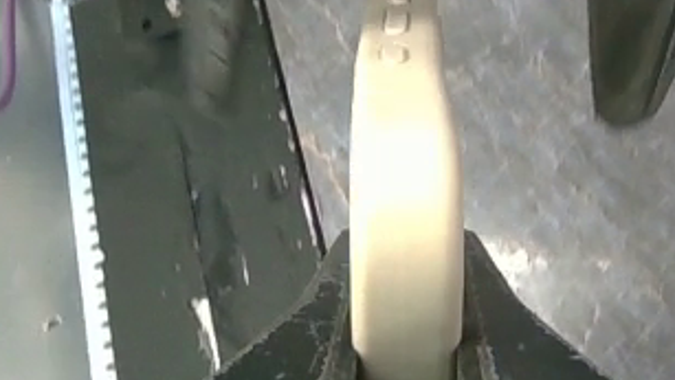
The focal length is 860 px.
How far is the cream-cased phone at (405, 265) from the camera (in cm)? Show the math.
Real size ≈ 1.2 cm
Edge pixels: (352, 265), (462, 265)
Apparent size = 462 - 352 = 110 px
Distance = focal length × real size / apparent size = 860 × 1.2 / 110 = 9.4 cm
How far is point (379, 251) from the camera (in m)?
0.092
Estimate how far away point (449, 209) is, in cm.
9.3
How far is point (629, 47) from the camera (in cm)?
14.4
